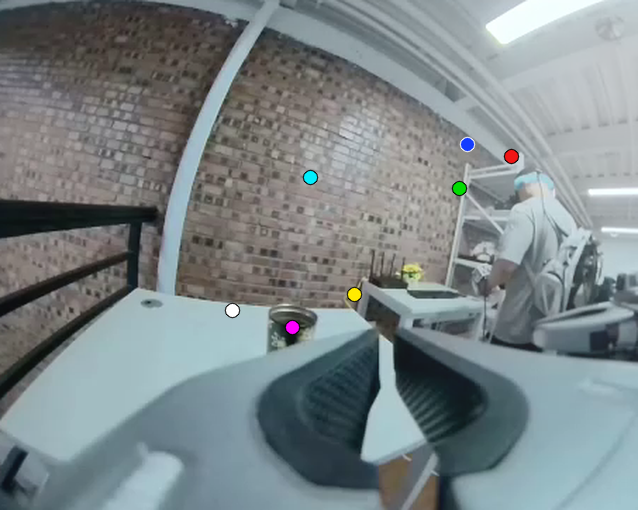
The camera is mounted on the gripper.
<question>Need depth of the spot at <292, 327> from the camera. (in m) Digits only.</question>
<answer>0.32</answer>
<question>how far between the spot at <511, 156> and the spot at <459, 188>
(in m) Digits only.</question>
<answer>1.35</answer>
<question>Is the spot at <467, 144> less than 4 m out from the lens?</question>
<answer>yep</answer>
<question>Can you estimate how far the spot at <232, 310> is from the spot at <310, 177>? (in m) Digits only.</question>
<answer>0.94</answer>
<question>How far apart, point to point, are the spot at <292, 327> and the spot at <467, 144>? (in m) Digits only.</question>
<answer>2.31</answer>
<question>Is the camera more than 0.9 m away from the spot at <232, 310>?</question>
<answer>nope</answer>
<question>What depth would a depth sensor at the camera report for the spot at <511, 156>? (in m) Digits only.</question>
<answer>1.83</answer>
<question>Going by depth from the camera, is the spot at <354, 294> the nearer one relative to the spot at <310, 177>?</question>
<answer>nope</answer>
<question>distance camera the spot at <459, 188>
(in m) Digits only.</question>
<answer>1.63</answer>
